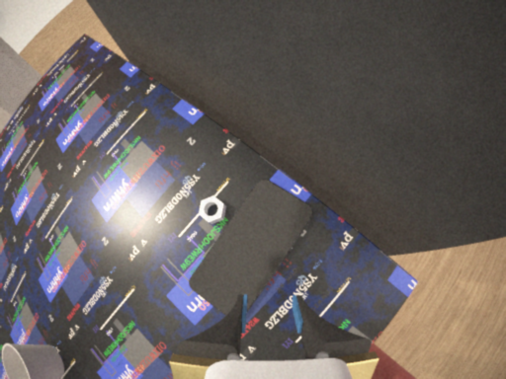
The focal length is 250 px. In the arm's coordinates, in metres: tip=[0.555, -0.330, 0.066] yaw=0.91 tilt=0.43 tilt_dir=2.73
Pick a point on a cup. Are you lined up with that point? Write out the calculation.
Cup: at (35, 359)
Where the gripper would land: (275, 285)
Offset right in the picture ≈ -0.314 m
Offset up in the picture ≈ -0.149 m
Picture right, in the arm's axes = (cos(yaw), sin(yaw)) = (cos(0.91), sin(0.91)) = (0.614, 0.790)
Picture up, in the arm's axes = (-sin(yaw), cos(yaw)) = (-0.790, 0.614)
Move = offset right × picture right + offset up × picture up = -0.314 × (0.614, 0.790) + (-0.149) × (-0.790, 0.614) = (-0.075, -0.340) m
New position = tip + move = (0.555, -0.330) + (-0.075, -0.340) = (0.480, -0.670) m
Distance to move = √((-0.075)² + (-0.340)²) = 0.348 m
Lined up (within 0.02 m)? 0.348 ≥ 0.02, so no
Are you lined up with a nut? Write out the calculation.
Nut: at (206, 207)
Where the gripper would land: (275, 285)
Offset right in the picture ≈ -0.077 m
Offset up in the picture ≈ 0.083 m
Picture right, in the arm's axes = (cos(yaw), sin(yaw)) = (cos(0.91), sin(0.91)) = (0.614, 0.790)
Picture up, in the arm's axes = (-sin(yaw), cos(yaw)) = (-0.790, 0.614)
Move = offset right × picture right + offset up × picture up = -0.077 × (0.614, 0.790) + 0.083 × (-0.790, 0.614) = (-0.113, -0.010) m
New position = tip + move = (0.555, -0.330) + (-0.113, -0.010) = (0.442, -0.340) m
Distance to move = √((-0.113)² + (-0.010)²) = 0.113 m
Lined up (within 0.02 m)? 0.113 ≥ 0.02, so no
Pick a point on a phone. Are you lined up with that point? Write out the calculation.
Phone: at (251, 247)
Where the gripper would land: (275, 285)
Offset right in the picture ≈ -0.025 m
Offset up in the picture ≈ 0.040 m
Picture right, in the arm's axes = (cos(yaw), sin(yaw)) = (cos(0.91), sin(0.91)) = (0.614, 0.790)
Picture up, in the arm's axes = (-sin(yaw), cos(yaw)) = (-0.790, 0.614)
Move = offset right × picture right + offset up × picture up = -0.025 × (0.614, 0.790) + 0.040 × (-0.790, 0.614) = (-0.047, 0.005) m
New position = tip + move = (0.555, -0.330) + (-0.047, 0.005) = (0.508, -0.325) m
Distance to move = √((-0.047)² + 0.005²) = 0.047 m
Lined up (within 0.02 m)? 0.047 ≥ 0.02, so no
